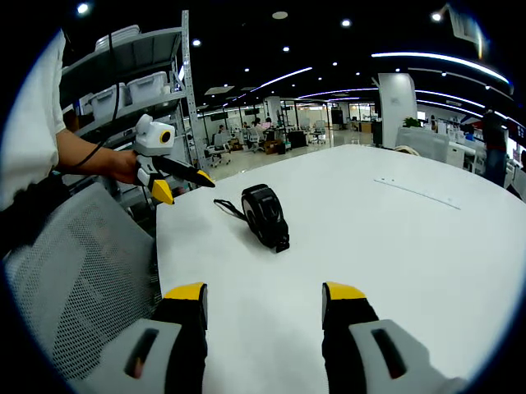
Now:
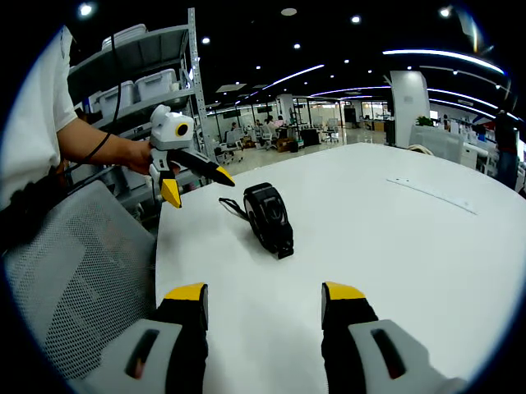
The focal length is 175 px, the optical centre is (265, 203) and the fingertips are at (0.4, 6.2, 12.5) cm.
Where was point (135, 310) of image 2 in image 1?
[138, 310]
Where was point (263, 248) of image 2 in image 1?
[261, 244]
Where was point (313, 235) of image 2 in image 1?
[307, 233]
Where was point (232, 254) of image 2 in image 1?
[230, 252]
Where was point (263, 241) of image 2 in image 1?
[261, 238]
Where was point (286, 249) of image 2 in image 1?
[283, 244]
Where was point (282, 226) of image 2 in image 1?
[278, 222]
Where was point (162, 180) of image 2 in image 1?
[153, 181]
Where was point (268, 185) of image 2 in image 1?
[264, 186]
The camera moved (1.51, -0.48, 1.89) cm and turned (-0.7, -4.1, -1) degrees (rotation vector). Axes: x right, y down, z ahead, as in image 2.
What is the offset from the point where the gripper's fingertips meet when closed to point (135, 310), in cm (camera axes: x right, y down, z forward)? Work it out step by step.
In image 1: (138, 310)
Lens distortion: too large to triangulate
Estimated depth ≈ 15.7 cm
Right of the camera ≈ -18.3 cm
Down from the camera ≈ 15.1 cm
From the fingertips = (right, down, depth) - fingertips = (-18.3, 15.1, 15.7) - (0.4, 6.2, 12.5) = (-18.7, 8.9, 3.2) cm
If I closed now, would that point be between the fingertips? no
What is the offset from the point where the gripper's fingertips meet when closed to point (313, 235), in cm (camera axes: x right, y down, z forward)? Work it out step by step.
In image 1: (307, 233)
Lens distortion: small
With the camera's turn undone = (307, 233) rotated by (0.7, 4.1, 1) degrees = (320, 232)
Disparity in x = 320 - 313 = 7 px, too small to triangulate
Estimated depth ≈ 26.5 cm
Right of the camera ≈ 7.6 cm
Down from the camera ≈ 5.0 cm
From the fingertips = (right, down, depth) - fingertips = (7.6, 5.0, 26.5) - (0.4, 6.2, 12.5) = (7.2, -1.2, 14.0) cm
If I closed now, would that point be between the fingertips? no
